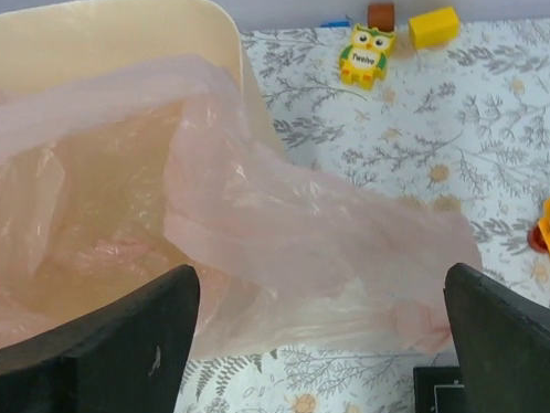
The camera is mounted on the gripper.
Best lateral move for the gripper to clear the yellow brick at pixel (433, 27): left.
Horizontal side of the owl block at pixel (362, 54) where the fingertips appear: left
